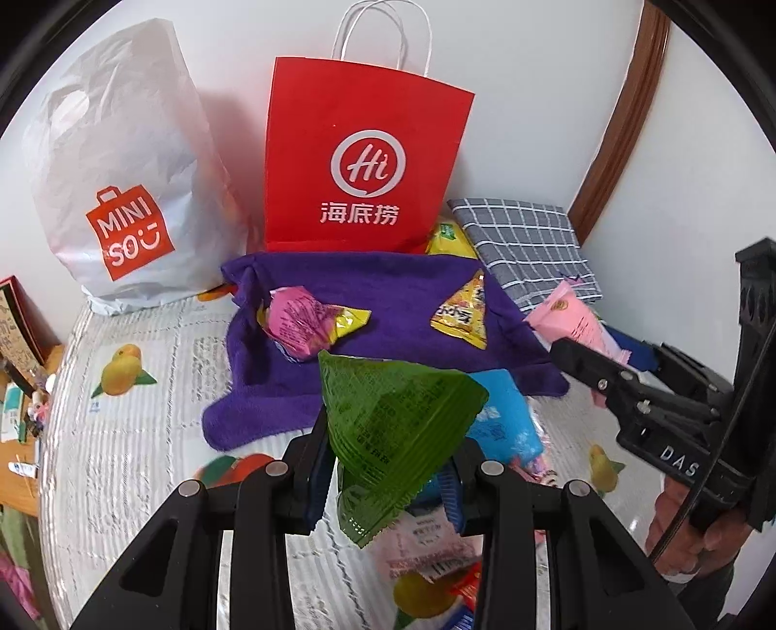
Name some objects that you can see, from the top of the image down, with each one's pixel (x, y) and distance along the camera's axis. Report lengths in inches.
red paper bag: [359, 156]; 11.1 in
yellow snack bag: [447, 237]; 17.2 in
gray checkered cloth: [529, 248]; 19.1 in
yellow snack bag: [461, 316]; 13.6 in
yellow snack bag: [349, 320]; 11.1 in
purple towel: [270, 394]; 8.5 in
blue snack bag: [504, 430]; 8.2 in
clear pink plastic package: [428, 543]; 6.4 in

